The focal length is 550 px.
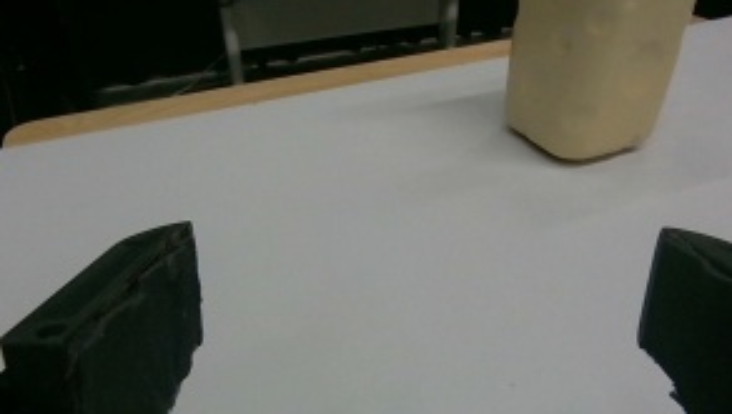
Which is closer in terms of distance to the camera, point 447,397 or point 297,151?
point 447,397

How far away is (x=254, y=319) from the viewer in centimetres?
25.2

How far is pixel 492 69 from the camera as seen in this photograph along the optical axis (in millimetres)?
512

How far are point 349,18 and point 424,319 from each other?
64.99 inches

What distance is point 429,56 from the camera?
603mm

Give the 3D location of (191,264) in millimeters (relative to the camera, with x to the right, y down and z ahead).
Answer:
(-30, 10, 93)

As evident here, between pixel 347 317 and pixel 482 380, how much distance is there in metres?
0.068

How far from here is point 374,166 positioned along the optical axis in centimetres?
36.7

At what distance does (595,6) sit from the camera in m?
0.306

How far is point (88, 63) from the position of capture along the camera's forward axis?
2021mm

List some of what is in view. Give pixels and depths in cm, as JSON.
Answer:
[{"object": "cream square cup", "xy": [600, 51], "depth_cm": 31.7}]

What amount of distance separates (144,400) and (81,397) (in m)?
0.014

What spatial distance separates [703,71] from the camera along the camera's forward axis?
19.71 inches

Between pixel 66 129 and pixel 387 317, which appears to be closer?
pixel 387 317

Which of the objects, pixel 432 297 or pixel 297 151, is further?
pixel 297 151

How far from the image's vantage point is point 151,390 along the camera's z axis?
0.078m

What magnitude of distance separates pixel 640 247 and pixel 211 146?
0.938ft

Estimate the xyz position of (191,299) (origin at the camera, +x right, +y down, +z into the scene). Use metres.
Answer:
(-0.030, 0.016, 0.092)
